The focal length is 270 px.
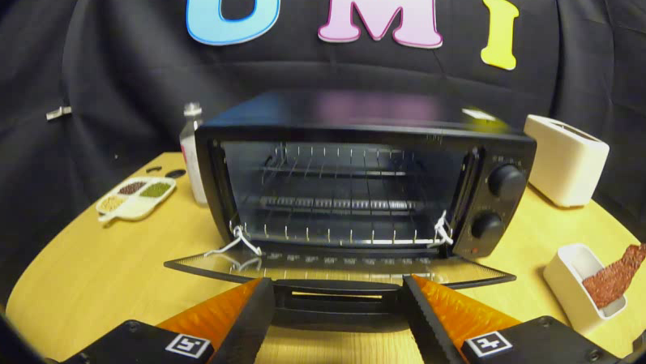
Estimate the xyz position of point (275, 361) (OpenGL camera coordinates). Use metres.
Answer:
(-0.046, -0.186, -0.183)

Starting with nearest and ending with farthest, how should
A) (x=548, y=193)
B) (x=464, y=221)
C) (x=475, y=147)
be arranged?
(x=475, y=147)
(x=464, y=221)
(x=548, y=193)

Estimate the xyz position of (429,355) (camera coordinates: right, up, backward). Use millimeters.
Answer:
(41, -81, -79)

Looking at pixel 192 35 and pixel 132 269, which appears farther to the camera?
pixel 192 35

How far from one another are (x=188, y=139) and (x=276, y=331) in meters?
0.329

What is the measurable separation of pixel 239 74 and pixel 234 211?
1.805ft

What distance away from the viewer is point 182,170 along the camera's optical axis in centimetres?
56.9

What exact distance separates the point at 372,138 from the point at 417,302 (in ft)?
0.481

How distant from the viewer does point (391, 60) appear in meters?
0.653

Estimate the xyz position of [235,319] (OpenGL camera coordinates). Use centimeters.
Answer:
(-3.8, -6.8, -9.6)

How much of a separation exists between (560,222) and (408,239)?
0.335m

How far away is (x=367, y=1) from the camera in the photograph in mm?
561

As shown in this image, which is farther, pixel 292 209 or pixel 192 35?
pixel 192 35

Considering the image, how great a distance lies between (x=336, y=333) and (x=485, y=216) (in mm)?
202

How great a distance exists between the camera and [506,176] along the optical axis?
0.671 ft

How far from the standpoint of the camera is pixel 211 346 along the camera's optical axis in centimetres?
6.9

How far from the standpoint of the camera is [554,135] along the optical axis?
0.382m

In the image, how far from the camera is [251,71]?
65.3cm

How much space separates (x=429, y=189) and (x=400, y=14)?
611mm

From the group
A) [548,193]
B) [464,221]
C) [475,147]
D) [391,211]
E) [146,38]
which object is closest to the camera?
[475,147]

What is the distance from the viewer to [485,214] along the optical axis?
0.238 m

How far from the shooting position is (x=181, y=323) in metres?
0.085

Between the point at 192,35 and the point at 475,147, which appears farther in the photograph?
the point at 192,35
